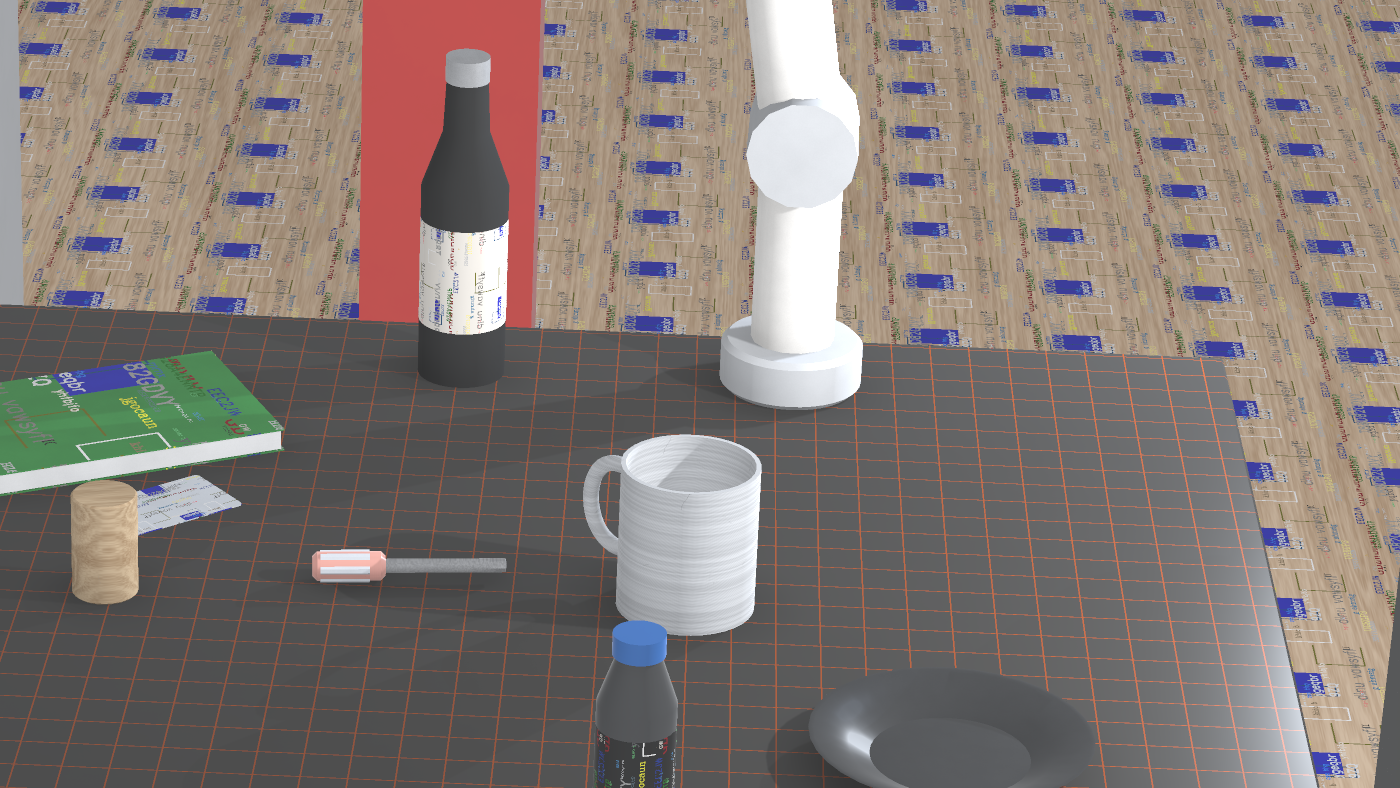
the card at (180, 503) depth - 2.9 m
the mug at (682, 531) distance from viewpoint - 2.8 m
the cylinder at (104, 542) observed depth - 2.8 m
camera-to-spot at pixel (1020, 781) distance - 2.6 m
